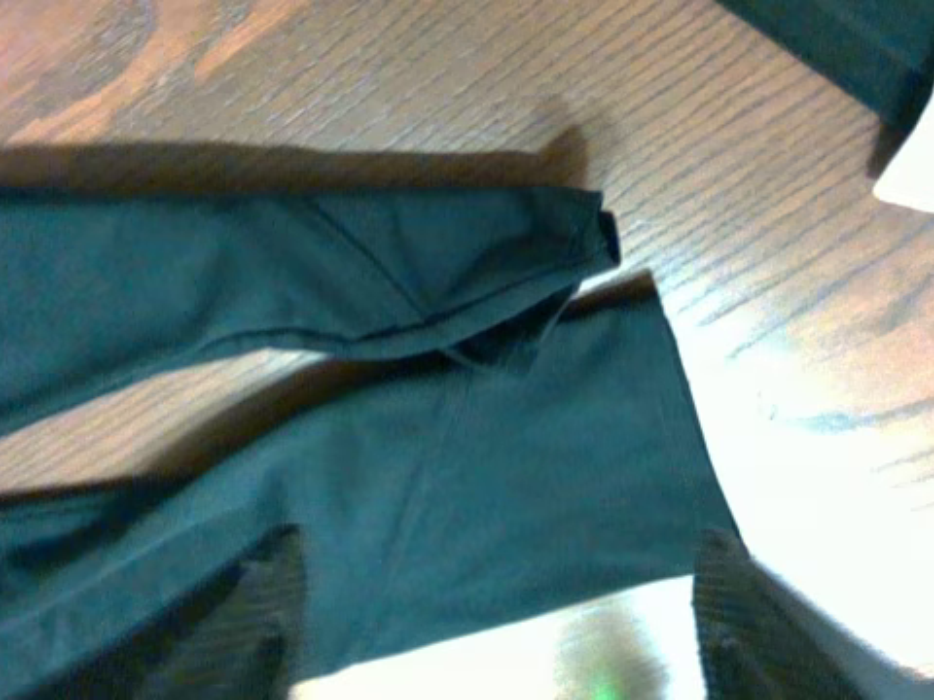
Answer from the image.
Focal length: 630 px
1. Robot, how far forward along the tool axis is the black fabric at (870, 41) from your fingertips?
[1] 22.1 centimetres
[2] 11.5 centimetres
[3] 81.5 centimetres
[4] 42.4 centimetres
2
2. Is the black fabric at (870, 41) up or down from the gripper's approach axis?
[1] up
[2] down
1
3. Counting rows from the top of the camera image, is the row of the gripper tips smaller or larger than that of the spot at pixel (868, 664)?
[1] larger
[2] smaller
2
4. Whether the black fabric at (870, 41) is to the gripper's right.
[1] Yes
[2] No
1
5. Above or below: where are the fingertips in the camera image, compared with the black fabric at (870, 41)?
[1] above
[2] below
2
